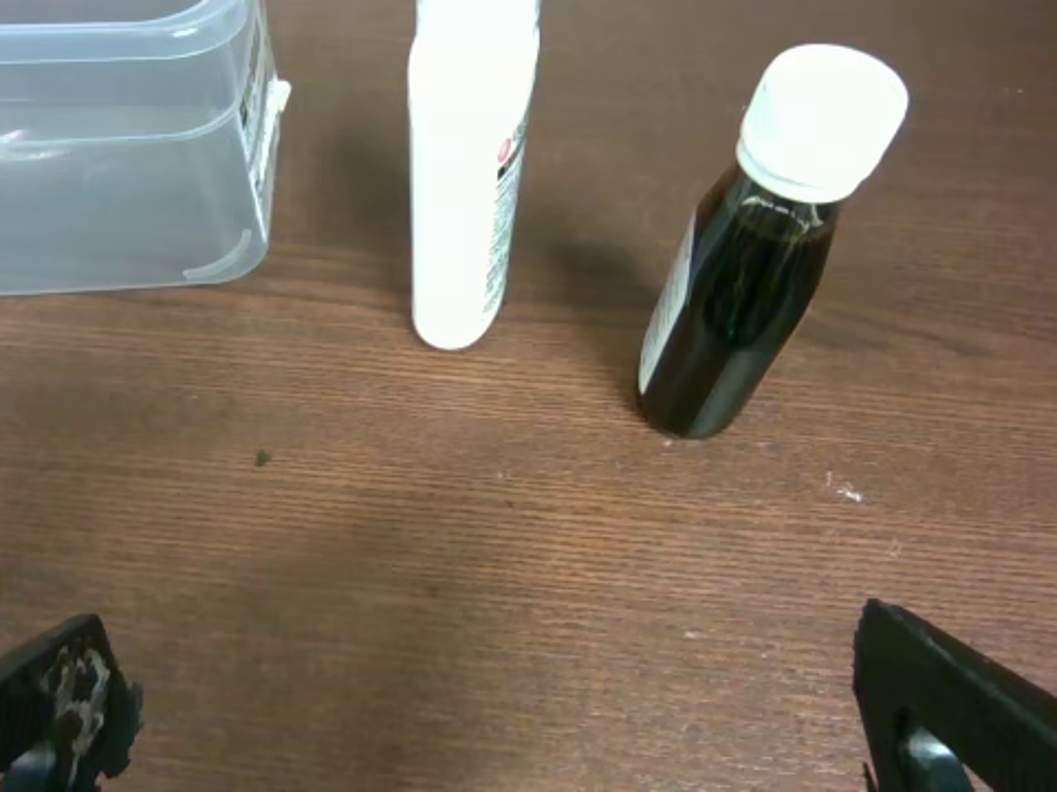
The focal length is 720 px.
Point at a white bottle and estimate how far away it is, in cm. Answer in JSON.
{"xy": [494, 86], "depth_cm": 16.9}
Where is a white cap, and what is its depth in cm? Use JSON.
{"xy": [826, 111], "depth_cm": 14.9}
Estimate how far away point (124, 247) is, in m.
0.245
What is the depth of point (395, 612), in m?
0.197
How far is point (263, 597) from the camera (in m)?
0.199
